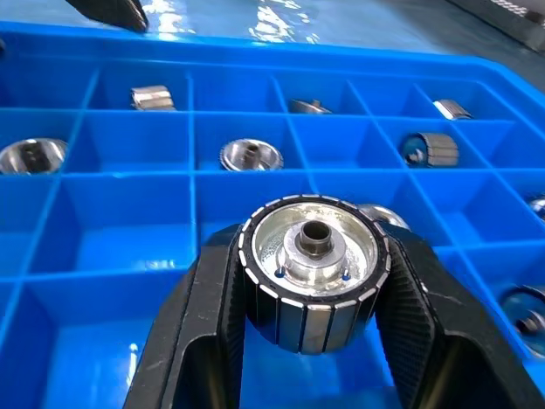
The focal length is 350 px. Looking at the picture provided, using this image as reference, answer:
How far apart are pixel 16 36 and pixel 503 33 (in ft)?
2.058

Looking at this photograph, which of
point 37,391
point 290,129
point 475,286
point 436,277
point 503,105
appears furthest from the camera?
point 503,105

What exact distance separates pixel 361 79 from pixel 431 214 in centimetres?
10.9

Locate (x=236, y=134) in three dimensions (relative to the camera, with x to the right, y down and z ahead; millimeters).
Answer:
(-19, -37, 179)

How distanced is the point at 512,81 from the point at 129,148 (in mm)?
249

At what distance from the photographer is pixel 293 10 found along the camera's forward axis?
17.88 inches

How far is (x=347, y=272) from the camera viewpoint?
7.8 centimetres

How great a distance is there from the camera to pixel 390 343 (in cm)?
7.7

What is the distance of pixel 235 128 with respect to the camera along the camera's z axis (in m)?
0.177

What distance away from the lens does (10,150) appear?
0.497 feet

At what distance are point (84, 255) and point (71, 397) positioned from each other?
0.055m

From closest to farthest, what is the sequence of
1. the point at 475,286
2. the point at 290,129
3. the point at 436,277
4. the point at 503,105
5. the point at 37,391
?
the point at 436,277 < the point at 37,391 < the point at 475,286 < the point at 290,129 < the point at 503,105

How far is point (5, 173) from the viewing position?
0.477 feet

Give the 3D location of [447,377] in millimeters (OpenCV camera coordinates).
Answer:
(31, 31, 61)

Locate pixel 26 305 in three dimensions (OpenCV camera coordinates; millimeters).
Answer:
(-75, 31, 102)

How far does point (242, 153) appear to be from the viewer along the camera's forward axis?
17.3 centimetres

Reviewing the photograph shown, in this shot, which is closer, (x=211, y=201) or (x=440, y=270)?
(x=440, y=270)

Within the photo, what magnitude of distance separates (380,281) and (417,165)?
0.146m

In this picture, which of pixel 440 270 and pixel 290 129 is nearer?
pixel 440 270

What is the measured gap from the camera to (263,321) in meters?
0.079

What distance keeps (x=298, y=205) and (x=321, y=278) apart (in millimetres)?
23

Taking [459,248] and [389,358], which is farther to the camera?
[459,248]

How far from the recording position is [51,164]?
156 mm
